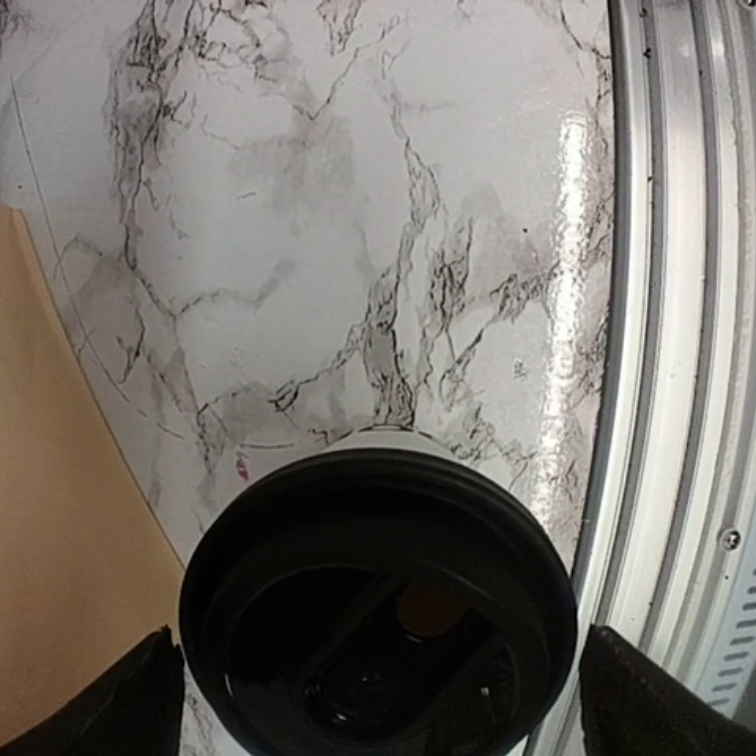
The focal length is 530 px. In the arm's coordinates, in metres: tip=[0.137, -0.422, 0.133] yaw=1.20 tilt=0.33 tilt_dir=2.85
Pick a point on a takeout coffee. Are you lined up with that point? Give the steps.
Takeout coffee: pixel (381, 599)
Going straight down, the gripper lands at: (380, 665)
Gap right in the picture ≈ 0.001 m
Gap up in the picture ≈ 0.017 m
Picture right, in the arm's axes = (cos(yaw), sin(yaw)) = (cos(1.20), sin(1.20)) = (0.362, 0.932)
Picture up, in the arm's axes = (-sin(yaw), cos(yaw)) = (-0.932, 0.362)
Move = gap right × picture right + gap up × picture up = 0.001 × (0.362, 0.932) + 0.017 × (-0.932, 0.362) = (-0.015, 0.007) m
Target = tip + move = (0.137, -0.422) + (-0.015, 0.007) = (0.122, -0.415) m
Distance to move = √((-0.015)² + 0.007²) = 0.017 m
Lined up (within 0.02 m)? 0.017 < 0.02, so yes
